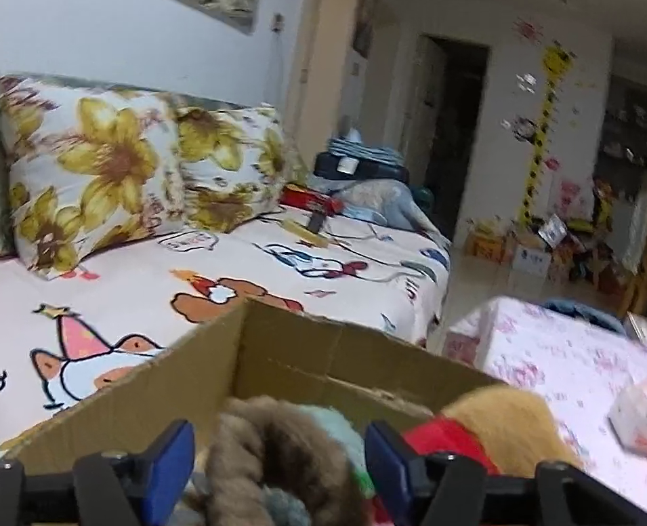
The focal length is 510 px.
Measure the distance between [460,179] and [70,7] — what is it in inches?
138.64

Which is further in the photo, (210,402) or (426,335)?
(426,335)

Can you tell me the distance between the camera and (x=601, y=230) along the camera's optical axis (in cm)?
310.4

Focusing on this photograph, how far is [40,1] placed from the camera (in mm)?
771

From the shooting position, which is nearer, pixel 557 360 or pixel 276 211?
pixel 557 360

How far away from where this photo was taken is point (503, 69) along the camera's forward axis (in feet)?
10.542

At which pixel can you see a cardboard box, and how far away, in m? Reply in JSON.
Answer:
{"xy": [285, 352], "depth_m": 0.272}

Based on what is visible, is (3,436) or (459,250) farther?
(459,250)

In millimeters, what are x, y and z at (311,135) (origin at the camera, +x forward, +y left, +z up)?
(2567, 53, 660)

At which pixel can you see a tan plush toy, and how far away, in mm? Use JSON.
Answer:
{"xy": [496, 419], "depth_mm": 182}

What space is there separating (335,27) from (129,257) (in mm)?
2061

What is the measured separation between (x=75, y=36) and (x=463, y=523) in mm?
1103

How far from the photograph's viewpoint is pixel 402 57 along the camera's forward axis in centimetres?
336.9

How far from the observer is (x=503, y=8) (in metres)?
3.125

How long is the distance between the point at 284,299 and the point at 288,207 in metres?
0.732

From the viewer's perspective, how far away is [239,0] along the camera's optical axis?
1412 millimetres

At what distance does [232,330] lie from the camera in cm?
26.4

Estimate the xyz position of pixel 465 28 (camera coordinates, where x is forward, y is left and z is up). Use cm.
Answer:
(323.9, -102.7, 167.9)

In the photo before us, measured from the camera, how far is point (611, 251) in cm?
312.4
